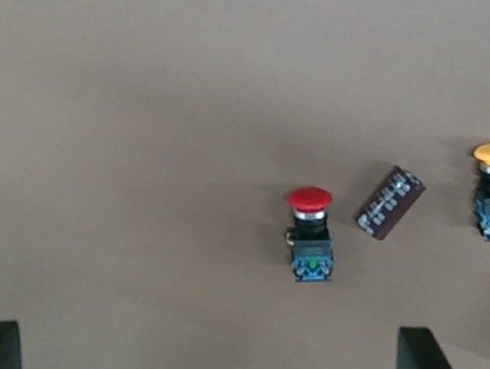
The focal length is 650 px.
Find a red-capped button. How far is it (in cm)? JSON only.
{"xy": [307, 201], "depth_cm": 55.3}
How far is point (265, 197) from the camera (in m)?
0.586
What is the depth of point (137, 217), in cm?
59.6
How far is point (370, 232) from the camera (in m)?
0.566
